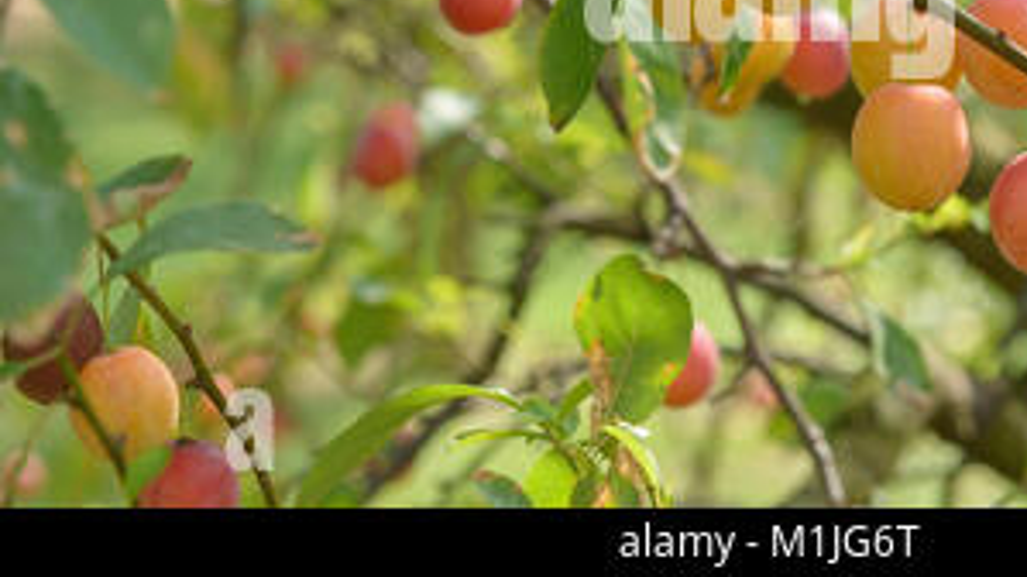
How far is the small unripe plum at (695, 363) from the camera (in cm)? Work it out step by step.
Edges: (704, 325), (668, 408)
True size ≈ 2.8 cm
Size in pixels = sqrt((704 - 668)^2 + (408 - 325)^2) = 90 px
Focal length ≈ 4050 px
Depth = focal length * true size / size in pixels = 4050 * 2.8 / 90 = 126.0 cm
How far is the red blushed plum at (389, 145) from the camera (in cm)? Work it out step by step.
Edges: (388, 103), (388, 187)
True size ≈ 4.3 cm
Size in pixels = 187 - 103 = 84 px
Depth = focal length * true size / size in pixels = 4050 * 4.3 / 84 = 207.3 cm
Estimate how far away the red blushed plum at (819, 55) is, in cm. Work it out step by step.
Edges: (815, 10), (815, 99)
True size ≈ 2.6 cm
Size in pixels = 99 - 10 = 89 px
Depth = focal length * true size / size in pixels = 4050 * 2.6 / 89 = 118.3 cm
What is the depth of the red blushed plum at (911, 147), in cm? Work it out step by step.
Edges: (909, 83), (909, 212)
True size ≈ 3.3 cm
Size in pixels = 212 - 83 = 129 px
Depth = focal length * true size / size in pixels = 4050 * 3.3 / 129 = 103.6 cm
